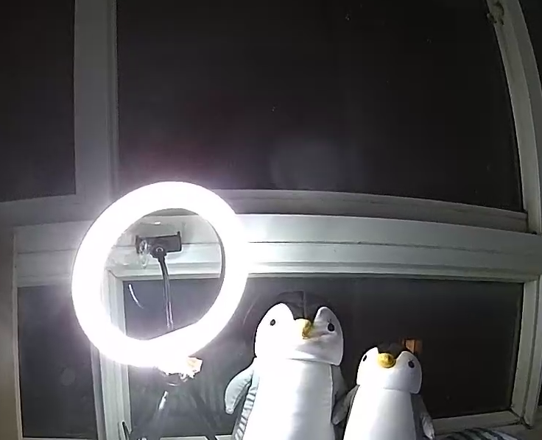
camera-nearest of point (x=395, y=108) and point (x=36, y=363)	point (x=36, y=363)
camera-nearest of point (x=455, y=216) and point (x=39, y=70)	point (x=39, y=70)
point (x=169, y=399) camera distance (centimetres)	61.9
